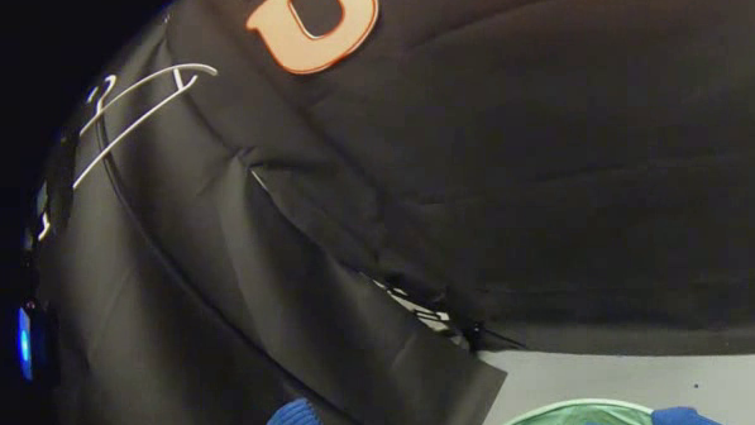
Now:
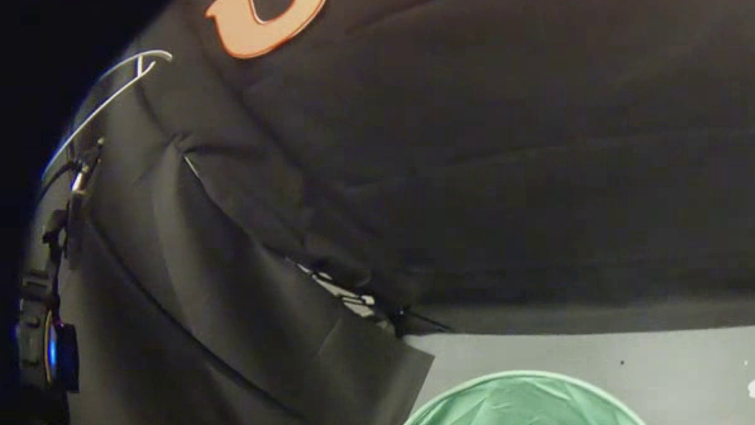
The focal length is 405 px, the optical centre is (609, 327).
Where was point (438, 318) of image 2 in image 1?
[512, 335]
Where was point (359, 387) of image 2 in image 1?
[430, 401]
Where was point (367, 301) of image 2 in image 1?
[441, 317]
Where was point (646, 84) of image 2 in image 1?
[720, 101]
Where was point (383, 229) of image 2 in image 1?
[458, 247]
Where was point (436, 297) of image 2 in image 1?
[512, 315]
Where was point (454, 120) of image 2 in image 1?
[527, 140]
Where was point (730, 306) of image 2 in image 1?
out of view
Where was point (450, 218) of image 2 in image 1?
[527, 237]
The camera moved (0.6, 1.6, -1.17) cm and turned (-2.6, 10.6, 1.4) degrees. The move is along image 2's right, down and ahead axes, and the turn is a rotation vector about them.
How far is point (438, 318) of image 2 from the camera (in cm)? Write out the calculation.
In image 1: (512, 335)
Lens distortion: too large to triangulate
Depth ≈ 107.5 cm
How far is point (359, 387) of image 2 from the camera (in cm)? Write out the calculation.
In image 1: (430, 401)
Lens distortion: too large to triangulate
Depth ≈ 98.0 cm
